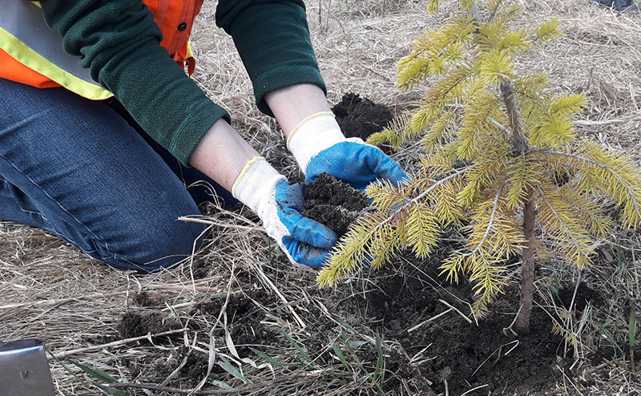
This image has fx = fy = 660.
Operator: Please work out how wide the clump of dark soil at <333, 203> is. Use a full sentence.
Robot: The clump of dark soil at <333, 203> is roughly 9.4 centimetres across.
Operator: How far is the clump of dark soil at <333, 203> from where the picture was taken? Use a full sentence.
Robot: In camera coordinates, the clump of dark soil at <333, 203> has a depth of 106.4 centimetres.
